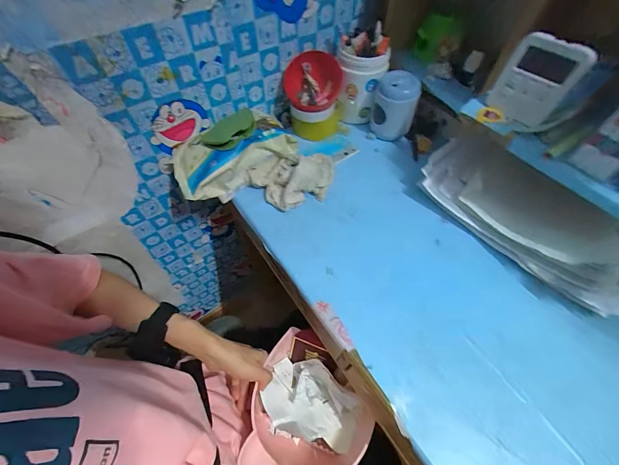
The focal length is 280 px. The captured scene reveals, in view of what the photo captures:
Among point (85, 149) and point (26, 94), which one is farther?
point (85, 149)

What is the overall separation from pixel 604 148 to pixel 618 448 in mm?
313

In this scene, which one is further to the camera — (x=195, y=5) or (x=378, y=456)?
(x=378, y=456)

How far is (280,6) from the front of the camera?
0.413 meters

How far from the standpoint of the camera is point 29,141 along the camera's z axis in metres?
0.348

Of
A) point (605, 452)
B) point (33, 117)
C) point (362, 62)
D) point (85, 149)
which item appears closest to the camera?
point (605, 452)

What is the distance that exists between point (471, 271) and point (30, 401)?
47.4 cm

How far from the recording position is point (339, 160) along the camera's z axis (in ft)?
1.648

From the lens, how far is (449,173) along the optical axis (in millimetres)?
436

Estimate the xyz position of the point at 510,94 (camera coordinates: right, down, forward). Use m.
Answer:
(0.251, -0.172, 0.343)

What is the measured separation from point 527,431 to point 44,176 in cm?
68.0

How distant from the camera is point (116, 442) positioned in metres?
0.216

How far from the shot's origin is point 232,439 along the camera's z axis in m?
0.365

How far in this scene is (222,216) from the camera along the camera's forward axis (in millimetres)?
665

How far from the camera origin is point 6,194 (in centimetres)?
37.3

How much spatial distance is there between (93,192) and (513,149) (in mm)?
606

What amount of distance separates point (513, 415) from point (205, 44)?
1.957 ft

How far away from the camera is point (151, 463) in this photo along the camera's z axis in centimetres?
24.4

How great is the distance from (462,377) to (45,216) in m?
0.623

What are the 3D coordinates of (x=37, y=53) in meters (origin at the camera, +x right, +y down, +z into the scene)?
(-0.292, -0.192, 0.296)

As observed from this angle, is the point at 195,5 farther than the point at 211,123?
No

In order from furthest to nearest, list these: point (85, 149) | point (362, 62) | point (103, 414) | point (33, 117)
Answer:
point (362, 62) → point (85, 149) → point (33, 117) → point (103, 414)

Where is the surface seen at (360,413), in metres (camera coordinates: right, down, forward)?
(0.081, 0.292, 0.443)
